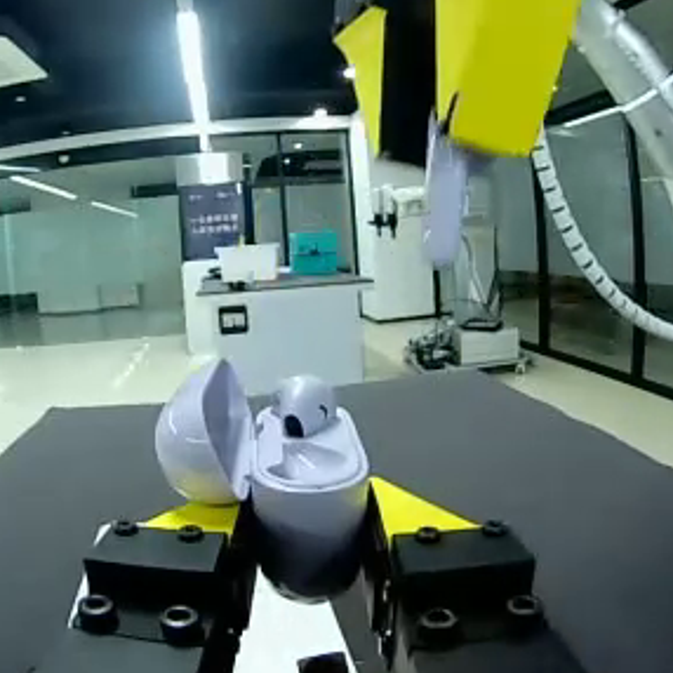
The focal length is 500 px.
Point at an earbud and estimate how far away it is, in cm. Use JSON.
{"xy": [304, 401], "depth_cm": 11.3}
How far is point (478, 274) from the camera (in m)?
3.177
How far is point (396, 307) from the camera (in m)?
4.629
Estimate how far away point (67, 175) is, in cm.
456.5
